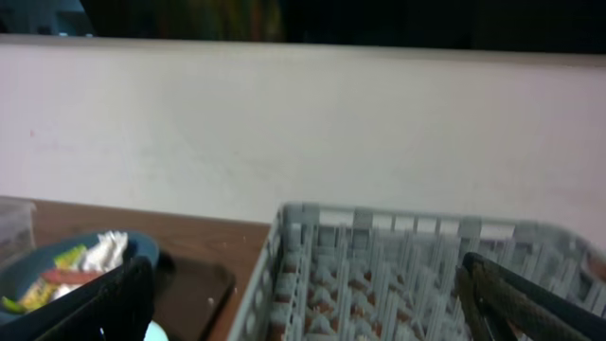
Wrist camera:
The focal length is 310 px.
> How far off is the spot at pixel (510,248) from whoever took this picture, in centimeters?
52.9 cm or so.
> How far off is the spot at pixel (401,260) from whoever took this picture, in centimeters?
53.1 cm or so.
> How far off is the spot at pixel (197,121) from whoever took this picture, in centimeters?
63.3 cm or so.
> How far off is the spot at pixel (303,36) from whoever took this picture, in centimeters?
56.8 cm or so.
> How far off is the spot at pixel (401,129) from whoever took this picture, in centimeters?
58.7 cm or so.
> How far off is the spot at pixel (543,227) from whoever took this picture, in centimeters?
51.8 cm or so.
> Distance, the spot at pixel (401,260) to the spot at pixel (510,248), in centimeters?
About 19.0 cm.
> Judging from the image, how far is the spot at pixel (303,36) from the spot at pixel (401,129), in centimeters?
That's roughly 25.4 cm.
